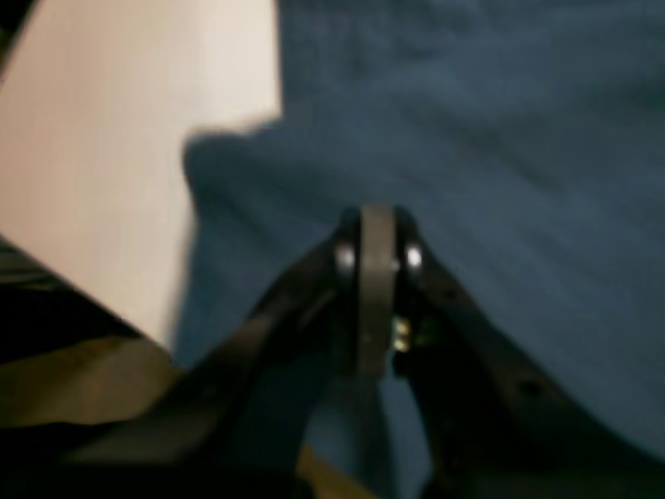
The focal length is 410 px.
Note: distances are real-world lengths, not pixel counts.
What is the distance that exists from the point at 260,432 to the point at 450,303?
0.141ft

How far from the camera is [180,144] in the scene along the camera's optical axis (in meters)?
0.180

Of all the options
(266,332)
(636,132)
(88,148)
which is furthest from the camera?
(88,148)

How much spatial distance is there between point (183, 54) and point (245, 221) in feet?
0.262

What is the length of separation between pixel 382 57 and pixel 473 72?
0.036m

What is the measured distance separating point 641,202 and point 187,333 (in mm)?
178

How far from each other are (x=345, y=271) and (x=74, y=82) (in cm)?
17.9

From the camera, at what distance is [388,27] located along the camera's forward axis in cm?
16.1

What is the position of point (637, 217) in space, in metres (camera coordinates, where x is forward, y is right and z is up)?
(0.130, 0.105, 0.011)

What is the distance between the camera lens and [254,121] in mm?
171

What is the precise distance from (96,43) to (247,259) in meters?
0.126

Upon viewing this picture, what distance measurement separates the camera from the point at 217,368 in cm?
6.9

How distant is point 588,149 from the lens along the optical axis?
5.41 inches

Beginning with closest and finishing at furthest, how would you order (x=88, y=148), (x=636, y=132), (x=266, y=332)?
(x=266, y=332), (x=636, y=132), (x=88, y=148)

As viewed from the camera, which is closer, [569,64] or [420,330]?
[420,330]

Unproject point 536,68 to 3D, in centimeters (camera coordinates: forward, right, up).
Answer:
(14.4, 7.5, 6.7)

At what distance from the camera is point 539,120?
0.467ft

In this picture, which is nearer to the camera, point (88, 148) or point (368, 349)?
point (368, 349)

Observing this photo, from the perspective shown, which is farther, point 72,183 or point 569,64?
point 72,183

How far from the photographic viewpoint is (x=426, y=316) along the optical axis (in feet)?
0.285

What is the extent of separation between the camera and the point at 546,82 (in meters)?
0.142

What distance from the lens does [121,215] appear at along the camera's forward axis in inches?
7.31

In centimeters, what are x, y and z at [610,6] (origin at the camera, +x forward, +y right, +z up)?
(13.7, 10.0, 8.7)
